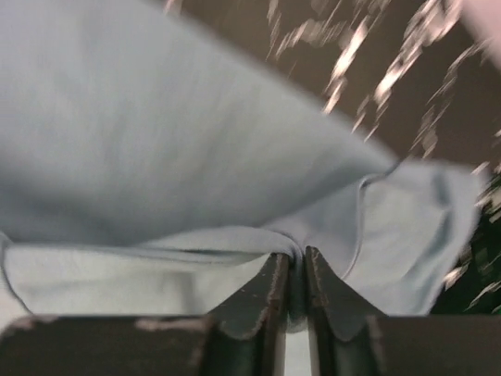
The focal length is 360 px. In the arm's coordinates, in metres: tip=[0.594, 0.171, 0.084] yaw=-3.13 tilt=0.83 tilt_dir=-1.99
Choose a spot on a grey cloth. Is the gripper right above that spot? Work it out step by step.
Grey cloth: at (163, 165)
Spot straight below the gripper: (257, 230)
Gap right in the image ≈ -0.047 m
Gap up in the image ≈ 0.037 m
Image right, in the arm's axes = (cos(yaw), sin(yaw)) = (cos(-3.13), sin(-3.13)) = (-1.000, -0.012)
Image up, in the arm's axes = (-sin(yaw), cos(yaw)) = (0.012, -1.000)
Move = gap right × image right + gap up × image up = -0.047 × (-1.000, -0.012) + 0.037 × (0.012, -1.000) = (0.047, -0.036) m
Goal = tip + move = (0.594, 0.171) + (0.047, -0.036) = (0.641, 0.135) m
Length of the move = √(0.047² + (-0.036)²) = 0.059 m
Lined up (within 0.02 m)? 0.059 ≥ 0.02, so no
